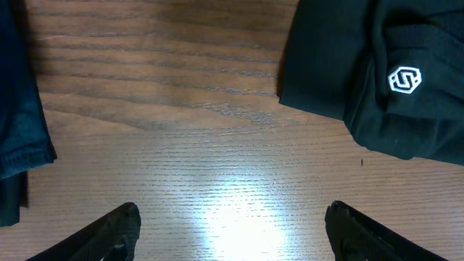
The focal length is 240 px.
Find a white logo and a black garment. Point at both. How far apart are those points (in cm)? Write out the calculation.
White logo: pixel (404, 78), depth ≈ 14.9 cm
Black garment: pixel (359, 38), depth ≈ 17.3 cm
Difference across the image ≈ 3.8 cm
Depth difference = 17.3 − 14.9 = 2.4 cm
Straight-line distance = √(difference across the image² + depth difference²) = √(3.8² + 2.4²) = 4.5 cm
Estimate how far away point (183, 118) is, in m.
0.184
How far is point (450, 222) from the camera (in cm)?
21.5
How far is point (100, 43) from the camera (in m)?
0.169
